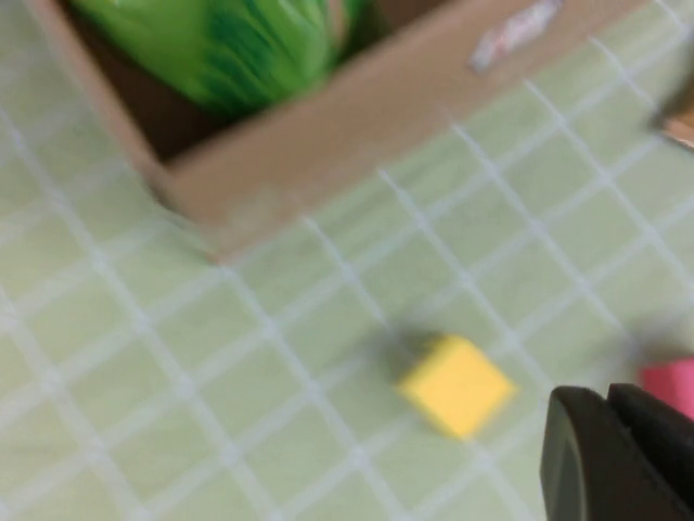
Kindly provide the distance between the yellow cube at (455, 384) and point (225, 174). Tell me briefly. Just about 15 cm.
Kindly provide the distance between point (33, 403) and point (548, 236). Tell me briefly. Just about 28 cm.
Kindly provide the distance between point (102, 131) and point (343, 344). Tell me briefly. Just about 17 cm.
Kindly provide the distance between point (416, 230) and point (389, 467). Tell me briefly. Just about 12 cm.
